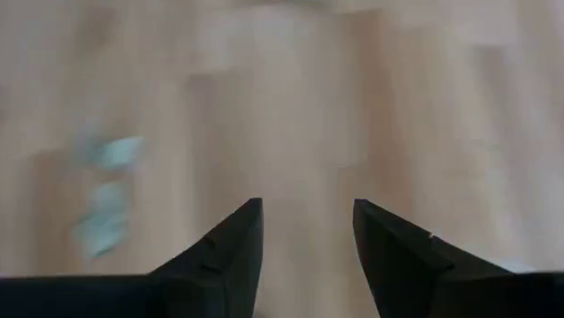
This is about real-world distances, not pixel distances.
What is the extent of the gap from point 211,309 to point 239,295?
0.02 meters

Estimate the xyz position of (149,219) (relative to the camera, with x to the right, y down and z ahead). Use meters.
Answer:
(-0.101, 0.046, 0.229)

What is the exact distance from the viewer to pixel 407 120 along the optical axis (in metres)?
0.22

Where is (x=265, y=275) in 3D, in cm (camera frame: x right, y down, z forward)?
(-1.2, 8.4, 21.5)

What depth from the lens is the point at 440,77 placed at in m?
0.22

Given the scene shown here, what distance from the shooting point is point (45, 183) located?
0.793ft

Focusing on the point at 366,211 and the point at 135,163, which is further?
the point at 135,163

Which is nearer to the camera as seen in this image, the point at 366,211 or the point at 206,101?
the point at 366,211

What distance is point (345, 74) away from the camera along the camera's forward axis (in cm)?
23.0

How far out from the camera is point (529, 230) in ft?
0.66

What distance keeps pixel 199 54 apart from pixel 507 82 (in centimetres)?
23.6

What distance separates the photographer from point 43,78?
0.26 meters

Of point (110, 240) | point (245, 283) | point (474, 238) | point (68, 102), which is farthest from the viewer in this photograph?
point (68, 102)

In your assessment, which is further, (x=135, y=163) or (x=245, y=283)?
(x=135, y=163)

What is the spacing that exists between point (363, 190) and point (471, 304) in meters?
0.17

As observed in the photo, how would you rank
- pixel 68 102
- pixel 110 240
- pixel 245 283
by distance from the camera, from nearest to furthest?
pixel 245 283, pixel 110 240, pixel 68 102

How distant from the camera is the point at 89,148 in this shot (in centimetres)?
24.2

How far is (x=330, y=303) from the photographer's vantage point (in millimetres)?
208

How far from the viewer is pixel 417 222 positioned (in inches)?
8.26

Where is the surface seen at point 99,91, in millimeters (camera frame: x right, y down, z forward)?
(-152, -56, 249)

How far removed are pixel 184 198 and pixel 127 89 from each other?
104 millimetres

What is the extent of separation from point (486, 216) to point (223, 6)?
0.26m

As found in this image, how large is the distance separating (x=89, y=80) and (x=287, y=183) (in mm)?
188
